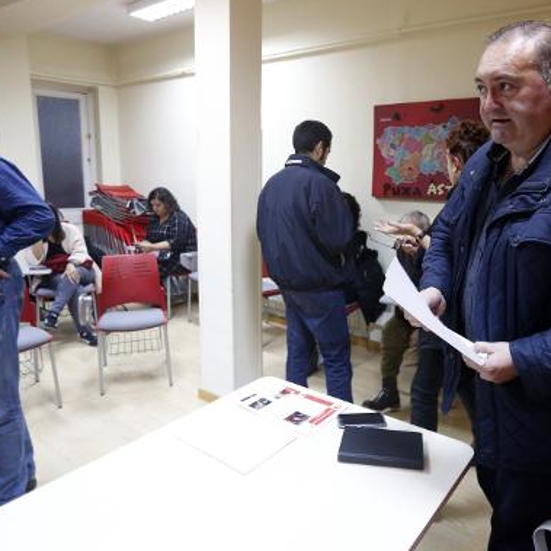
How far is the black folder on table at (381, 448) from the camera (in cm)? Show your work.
Edge pixels: (339, 443), (424, 452)
Physical size ≈ 20.2 cm
Size in pixels = sqrt((424 - 339)^2 + (452 - 443)^2) = 85 px
Focal length ≈ 470 px
Distance from the camera = focal length * physical size / size in pixels = 470 * 20.2 / 85 = 111.7 cm
